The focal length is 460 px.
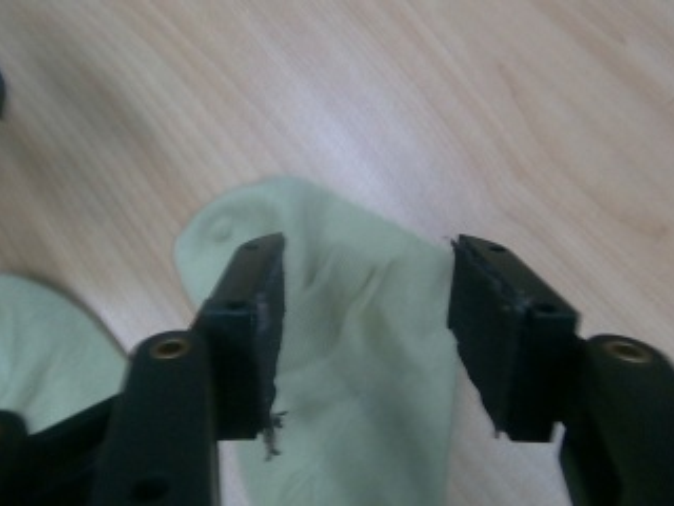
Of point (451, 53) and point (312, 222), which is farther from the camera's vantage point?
point (451, 53)

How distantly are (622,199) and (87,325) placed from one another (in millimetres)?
212

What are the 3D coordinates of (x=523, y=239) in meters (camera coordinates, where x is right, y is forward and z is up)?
(0.072, 0.180, 0.005)

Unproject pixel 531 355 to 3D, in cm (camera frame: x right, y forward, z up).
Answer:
(3.1, 7.4, -1.6)

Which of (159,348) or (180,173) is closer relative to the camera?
(159,348)

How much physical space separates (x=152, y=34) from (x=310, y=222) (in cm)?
11.1

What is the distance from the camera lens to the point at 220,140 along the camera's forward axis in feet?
0.603

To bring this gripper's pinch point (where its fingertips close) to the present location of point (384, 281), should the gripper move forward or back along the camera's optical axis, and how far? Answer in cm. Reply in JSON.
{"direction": "forward", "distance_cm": 5.9}

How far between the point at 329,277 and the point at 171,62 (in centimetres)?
11.5

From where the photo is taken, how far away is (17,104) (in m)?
0.183

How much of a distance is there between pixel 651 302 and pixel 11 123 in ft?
0.859

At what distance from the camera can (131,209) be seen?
0.173m

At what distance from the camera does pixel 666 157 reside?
0.195 meters

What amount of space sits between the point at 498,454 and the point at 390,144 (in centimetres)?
12.2

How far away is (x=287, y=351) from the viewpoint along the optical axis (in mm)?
162

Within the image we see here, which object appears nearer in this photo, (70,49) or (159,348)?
(159,348)

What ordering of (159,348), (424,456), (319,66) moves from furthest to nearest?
(319,66)
(424,456)
(159,348)

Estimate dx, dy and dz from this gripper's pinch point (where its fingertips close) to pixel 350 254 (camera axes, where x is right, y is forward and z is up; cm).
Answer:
(0.0, 6.1, 0.8)

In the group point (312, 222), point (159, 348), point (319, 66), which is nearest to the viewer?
point (159, 348)

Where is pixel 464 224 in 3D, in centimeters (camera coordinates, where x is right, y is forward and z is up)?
(5.0, 18.0, 1.1)

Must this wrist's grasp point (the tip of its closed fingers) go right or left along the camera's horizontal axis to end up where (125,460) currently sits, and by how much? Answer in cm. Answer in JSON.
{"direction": "left", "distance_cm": 2.9}

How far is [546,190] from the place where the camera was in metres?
0.187

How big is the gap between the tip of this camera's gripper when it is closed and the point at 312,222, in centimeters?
6.7

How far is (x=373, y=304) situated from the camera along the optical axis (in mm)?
169

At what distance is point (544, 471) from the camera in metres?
0.156

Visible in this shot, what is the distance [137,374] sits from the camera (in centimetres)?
6.5

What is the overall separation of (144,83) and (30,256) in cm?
8.3
